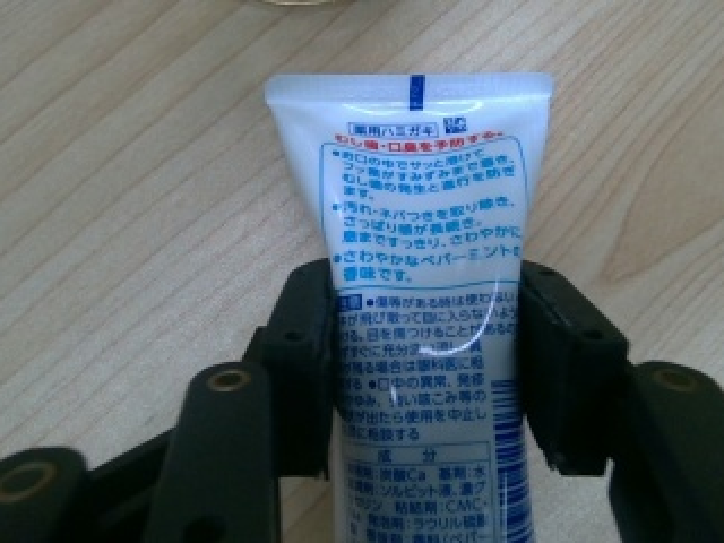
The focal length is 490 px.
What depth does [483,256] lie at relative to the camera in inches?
3.18

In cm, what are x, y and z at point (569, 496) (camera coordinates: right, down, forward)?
(4.9, 5.3, 11.5)

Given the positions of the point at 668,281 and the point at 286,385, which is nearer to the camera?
the point at 286,385

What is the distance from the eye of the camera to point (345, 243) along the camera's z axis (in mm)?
84

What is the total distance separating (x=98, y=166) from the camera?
115 millimetres

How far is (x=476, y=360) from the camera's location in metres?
0.077

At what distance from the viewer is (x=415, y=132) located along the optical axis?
85mm

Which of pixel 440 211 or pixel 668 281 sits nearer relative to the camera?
pixel 440 211

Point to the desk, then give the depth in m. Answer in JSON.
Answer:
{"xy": [59, 227], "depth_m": 0.114}

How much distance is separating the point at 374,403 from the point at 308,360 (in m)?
0.015

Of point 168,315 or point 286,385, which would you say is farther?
point 168,315

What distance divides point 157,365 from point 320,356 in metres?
0.059

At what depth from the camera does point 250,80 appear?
117 mm

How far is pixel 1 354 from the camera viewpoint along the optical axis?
11.2 cm

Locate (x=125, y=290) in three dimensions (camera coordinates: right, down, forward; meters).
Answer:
(-0.055, 0.004, 0.114)

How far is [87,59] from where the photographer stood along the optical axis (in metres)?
0.117

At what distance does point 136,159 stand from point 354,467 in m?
0.086

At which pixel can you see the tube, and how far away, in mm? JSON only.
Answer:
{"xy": [421, 306], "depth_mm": 79}

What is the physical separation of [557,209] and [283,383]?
0.082 metres
